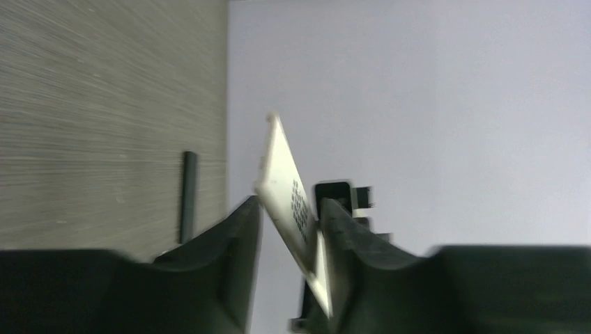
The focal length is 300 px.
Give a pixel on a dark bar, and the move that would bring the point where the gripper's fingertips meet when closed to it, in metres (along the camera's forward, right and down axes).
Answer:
(188, 195), offset (0.348, -0.174, 0.027)

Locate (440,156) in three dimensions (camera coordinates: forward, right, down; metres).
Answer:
(0.717, 0.345, -0.028)

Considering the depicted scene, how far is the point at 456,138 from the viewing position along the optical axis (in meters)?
0.714

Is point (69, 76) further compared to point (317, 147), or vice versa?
point (317, 147)

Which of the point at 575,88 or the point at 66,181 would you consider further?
the point at 575,88

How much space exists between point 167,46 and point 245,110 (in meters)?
0.308

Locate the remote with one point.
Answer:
[284, 182]

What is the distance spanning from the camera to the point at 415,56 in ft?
2.367

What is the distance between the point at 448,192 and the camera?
2.347 feet

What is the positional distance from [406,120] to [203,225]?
1.703ft

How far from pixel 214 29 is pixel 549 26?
2.538ft

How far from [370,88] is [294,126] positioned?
0.206 meters

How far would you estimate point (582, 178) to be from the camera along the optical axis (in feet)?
2.275

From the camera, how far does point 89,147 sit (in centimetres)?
29.9

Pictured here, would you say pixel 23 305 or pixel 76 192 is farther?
pixel 76 192

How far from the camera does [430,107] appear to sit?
28.28 inches

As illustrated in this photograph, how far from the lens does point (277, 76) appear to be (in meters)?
0.743

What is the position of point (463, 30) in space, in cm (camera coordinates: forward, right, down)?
(71.5, 40.3, -32.8)

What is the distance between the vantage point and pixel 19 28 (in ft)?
0.761
